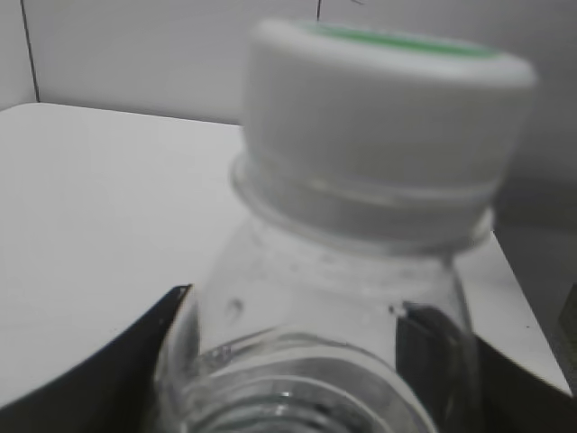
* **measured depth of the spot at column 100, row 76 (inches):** 23.8
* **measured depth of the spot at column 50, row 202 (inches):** 14.7
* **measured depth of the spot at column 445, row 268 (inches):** 14.3
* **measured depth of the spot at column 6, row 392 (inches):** 8.2
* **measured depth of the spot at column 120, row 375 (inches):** 3.0
